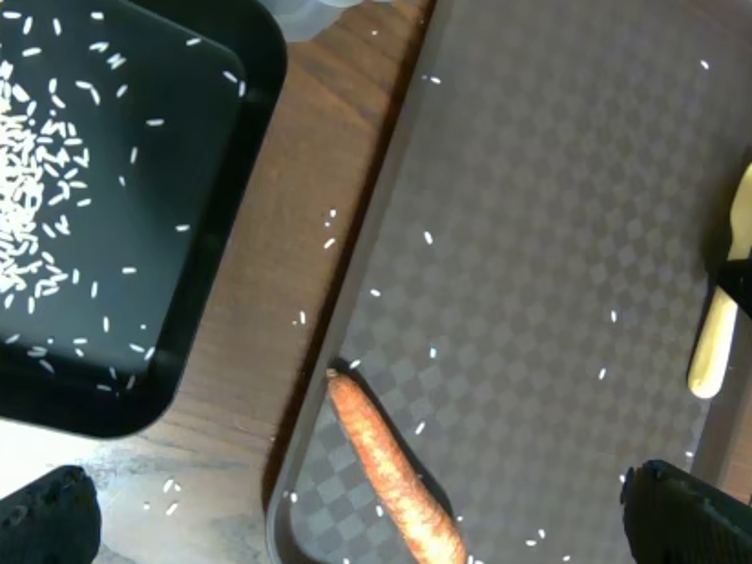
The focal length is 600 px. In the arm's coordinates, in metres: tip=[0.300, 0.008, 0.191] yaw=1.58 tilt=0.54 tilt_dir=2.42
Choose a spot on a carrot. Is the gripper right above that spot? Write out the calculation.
Carrot: pixel (431, 537)
Going straight down, the gripper lands at: (197, 332)
Offset right in the picture ≈ 0.112 m
Offset up in the picture ≈ -0.107 m
Picture right, in the arm's axes = (cos(yaw), sin(yaw)) = (cos(1.58), sin(1.58)) = (-0.009, 1.000)
Picture up, in the arm's axes = (-sin(yaw), cos(yaw)) = (-1.000, -0.009)
Move = offset right · picture right + offset up · picture up = 0.112 · (-0.009, 1.000) + (-0.107) · (-1.000, -0.009) = (0.106, 0.113) m
Goal = tip + move = (0.300, 0.008) + (0.106, 0.113) = (0.406, 0.121) m
Distance to move = √(0.106² + 0.113²) = 0.155 m
Lined up (within 0.02 m)? 0.155 ≥ 0.02, so no
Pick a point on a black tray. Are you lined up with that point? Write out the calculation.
Black tray: pixel (610, 84)
Going straight down, the gripper lands at: (197, 332)
Offset right in the picture ≈ 0.238 m
Offset up in the picture ≈ 0.139 m
Picture right, in the arm's axes = (cos(yaw), sin(yaw)) = (cos(1.58), sin(1.58)) = (-0.009, 1.000)
Picture up, in the arm's axes = (-sin(yaw), cos(yaw)) = (-1.000, -0.009)
Move = offset right · picture right + offset up · picture up = 0.238 · (-0.009, 1.000) + 0.139 · (-1.000, -0.009) = (-0.141, 0.237) m
Goal = tip + move = (0.300, 0.008) + (-0.141, 0.237) = (0.159, 0.245) m
Distance to move = √((-0.141)² + 0.237²) = 0.276 m
Lined up (within 0.02 m)? 0.276 ≥ 0.02, so no
